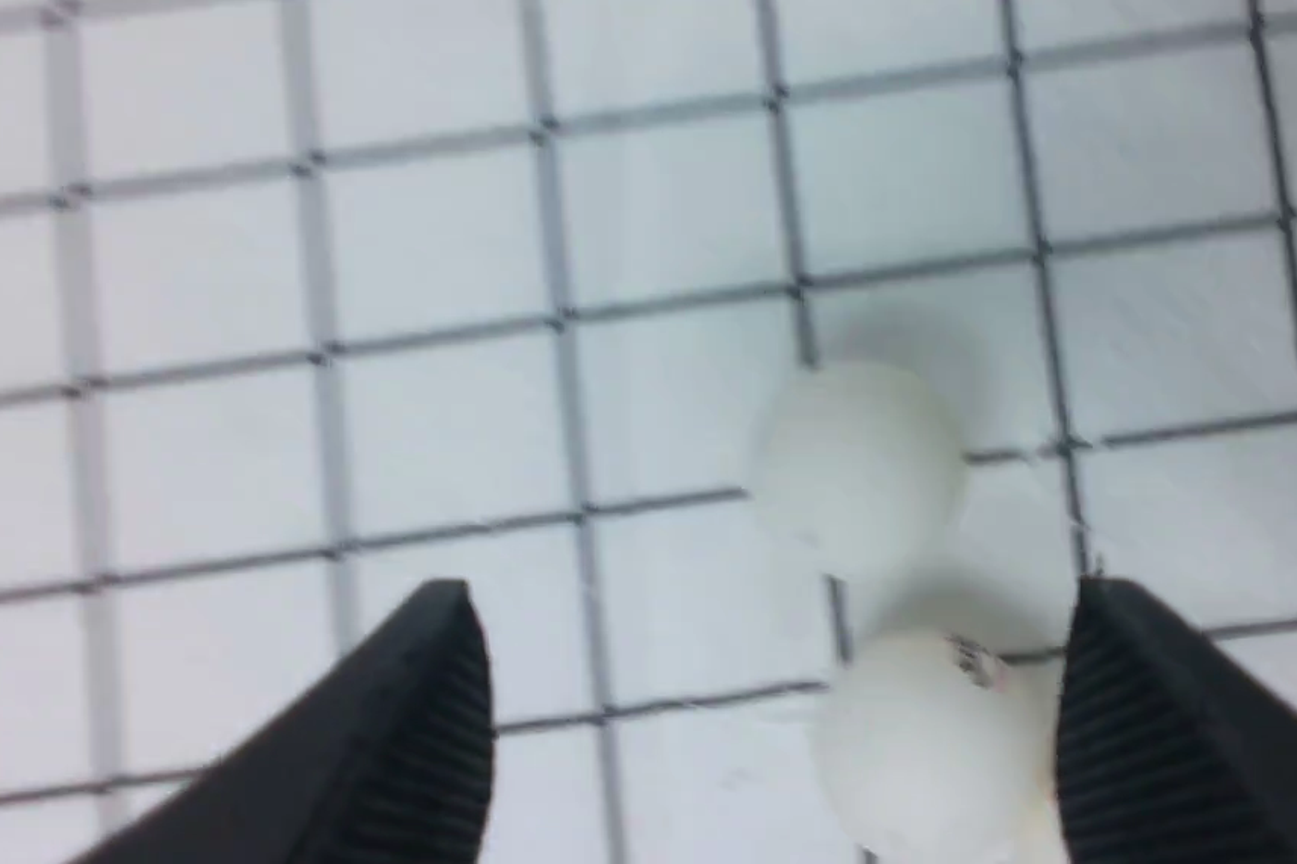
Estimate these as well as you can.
The ball at pixel x=858, y=453 — how wide is it in reality? Roughly is fine.
4 centimeters
